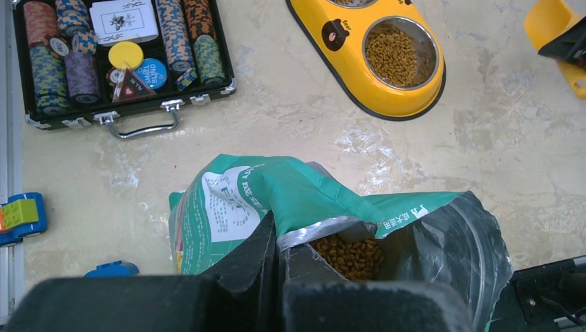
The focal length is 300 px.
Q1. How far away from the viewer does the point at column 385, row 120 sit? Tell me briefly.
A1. The point at column 385, row 120 is at a depth of 0.527m.

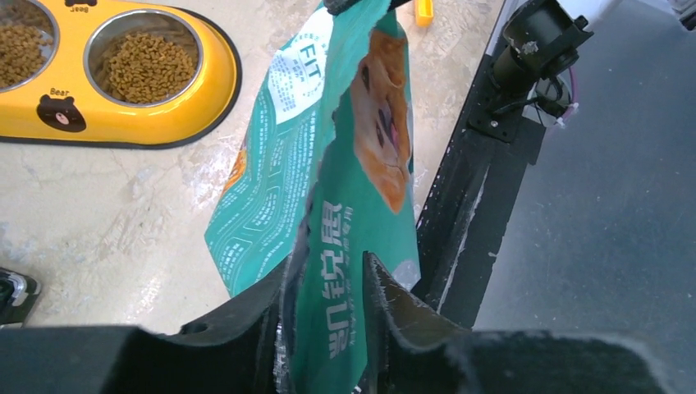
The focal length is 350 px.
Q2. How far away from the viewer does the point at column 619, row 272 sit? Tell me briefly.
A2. The point at column 619, row 272 is at a depth of 0.474m.

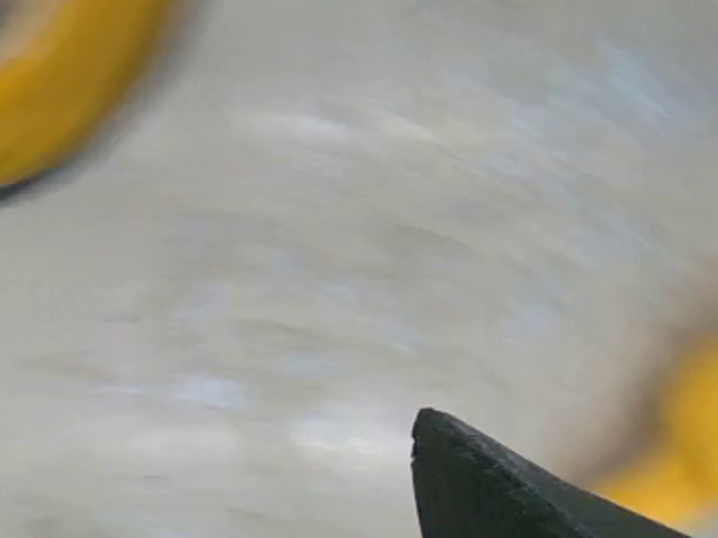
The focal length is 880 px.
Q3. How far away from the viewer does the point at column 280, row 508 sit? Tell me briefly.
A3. The point at column 280, row 508 is at a depth of 0.346m.

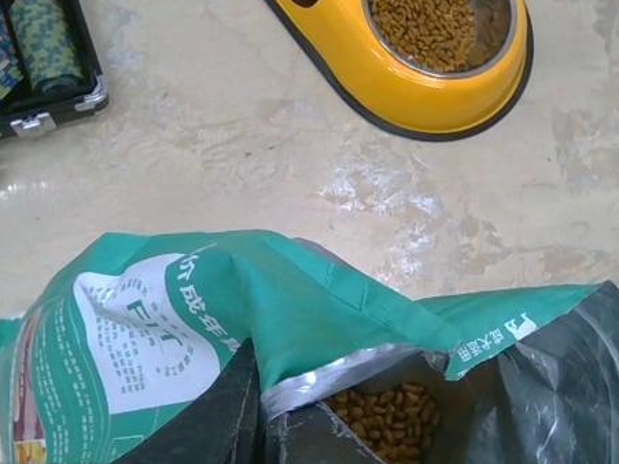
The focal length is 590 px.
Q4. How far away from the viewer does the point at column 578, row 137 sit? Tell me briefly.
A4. The point at column 578, row 137 is at a depth of 0.557m.

